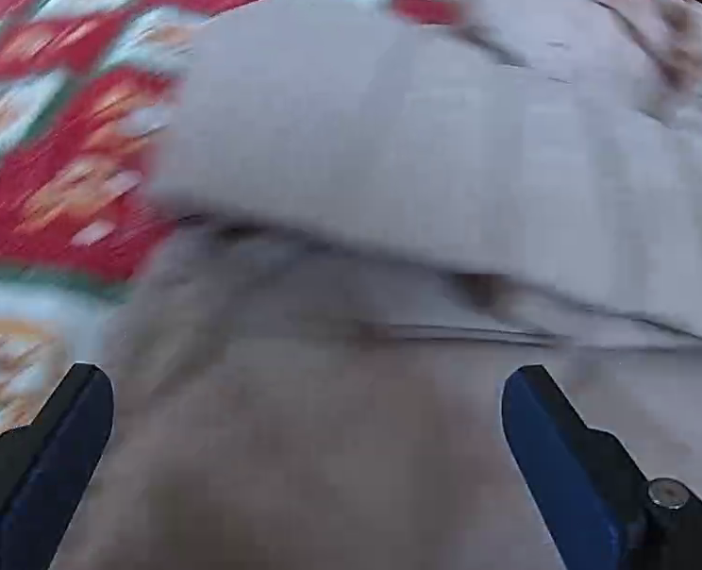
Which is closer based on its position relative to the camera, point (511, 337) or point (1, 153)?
point (511, 337)

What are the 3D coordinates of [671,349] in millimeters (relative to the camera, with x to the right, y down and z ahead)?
(107, 24, 172)

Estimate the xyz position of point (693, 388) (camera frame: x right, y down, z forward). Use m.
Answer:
(0.111, 0.036, 0.163)

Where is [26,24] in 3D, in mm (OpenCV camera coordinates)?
(-219, -172, 320)

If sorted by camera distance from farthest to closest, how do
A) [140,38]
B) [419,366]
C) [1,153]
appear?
1. [140,38]
2. [1,153]
3. [419,366]

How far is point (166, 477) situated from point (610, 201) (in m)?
0.168

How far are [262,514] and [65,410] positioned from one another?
6.9 centimetres

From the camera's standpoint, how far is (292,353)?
176mm

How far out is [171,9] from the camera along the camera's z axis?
13.81 inches

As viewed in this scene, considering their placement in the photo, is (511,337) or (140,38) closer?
(511,337)

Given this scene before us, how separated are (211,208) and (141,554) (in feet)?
0.371

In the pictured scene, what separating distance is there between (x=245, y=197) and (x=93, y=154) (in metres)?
0.092

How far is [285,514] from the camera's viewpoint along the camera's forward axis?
14.0 centimetres

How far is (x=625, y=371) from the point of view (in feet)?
0.551

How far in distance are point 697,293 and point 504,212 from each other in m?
0.075

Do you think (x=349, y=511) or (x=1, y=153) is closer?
(x=349, y=511)

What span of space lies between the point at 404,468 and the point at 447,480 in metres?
0.012

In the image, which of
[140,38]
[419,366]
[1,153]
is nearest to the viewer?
[419,366]

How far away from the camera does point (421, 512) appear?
143 millimetres

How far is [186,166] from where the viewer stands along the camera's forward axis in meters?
0.195

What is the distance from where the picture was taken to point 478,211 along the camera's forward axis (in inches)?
7.37

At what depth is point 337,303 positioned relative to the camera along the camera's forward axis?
187 millimetres

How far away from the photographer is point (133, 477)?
14.0cm
